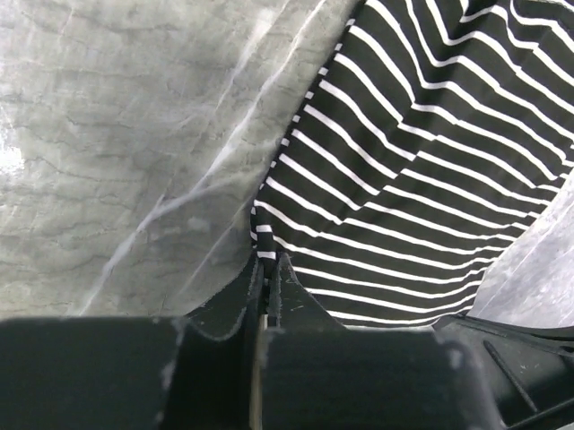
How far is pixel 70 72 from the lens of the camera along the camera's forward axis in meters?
0.09

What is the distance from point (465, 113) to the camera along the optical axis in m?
0.17

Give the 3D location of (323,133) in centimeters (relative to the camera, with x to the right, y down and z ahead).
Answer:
(1.5, -3.3, 13.8)

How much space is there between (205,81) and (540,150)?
0.20 metres

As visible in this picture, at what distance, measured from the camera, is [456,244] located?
21.2 centimetres

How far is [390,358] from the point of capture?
0.104 feet

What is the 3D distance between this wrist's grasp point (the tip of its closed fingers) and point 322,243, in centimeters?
2.8

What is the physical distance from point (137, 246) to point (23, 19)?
0.07 m

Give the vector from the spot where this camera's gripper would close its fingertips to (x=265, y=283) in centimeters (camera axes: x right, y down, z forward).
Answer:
(-0.1, 0.3, -3.8)

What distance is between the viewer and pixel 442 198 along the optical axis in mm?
186

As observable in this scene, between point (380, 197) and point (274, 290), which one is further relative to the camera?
point (380, 197)

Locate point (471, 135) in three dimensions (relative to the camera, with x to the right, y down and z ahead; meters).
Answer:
(0.093, -0.041, 0.175)

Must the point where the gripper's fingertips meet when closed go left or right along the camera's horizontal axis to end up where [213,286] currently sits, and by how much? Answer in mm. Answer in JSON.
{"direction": "left", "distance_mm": 25}

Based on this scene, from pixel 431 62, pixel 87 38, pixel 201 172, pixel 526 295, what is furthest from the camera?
pixel 526 295

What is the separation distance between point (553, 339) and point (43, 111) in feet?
1.00

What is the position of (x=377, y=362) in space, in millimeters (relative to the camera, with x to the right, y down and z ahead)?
(8, 13, 31)

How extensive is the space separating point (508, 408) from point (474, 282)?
0.271 ft

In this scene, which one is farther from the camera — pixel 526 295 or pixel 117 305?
pixel 526 295

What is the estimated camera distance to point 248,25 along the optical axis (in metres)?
0.11

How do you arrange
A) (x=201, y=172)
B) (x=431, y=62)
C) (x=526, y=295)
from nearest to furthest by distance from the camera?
(x=201, y=172) < (x=431, y=62) < (x=526, y=295)

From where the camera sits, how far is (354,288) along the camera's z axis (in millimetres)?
189

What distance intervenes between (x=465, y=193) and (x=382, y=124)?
79 millimetres

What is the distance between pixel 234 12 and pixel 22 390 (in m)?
0.11

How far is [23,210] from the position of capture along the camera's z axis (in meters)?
0.10

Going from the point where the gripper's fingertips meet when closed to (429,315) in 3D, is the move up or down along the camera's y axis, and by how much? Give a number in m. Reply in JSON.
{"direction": "down", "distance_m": 0.049}

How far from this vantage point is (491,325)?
24.2 centimetres

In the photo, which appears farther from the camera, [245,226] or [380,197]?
[380,197]
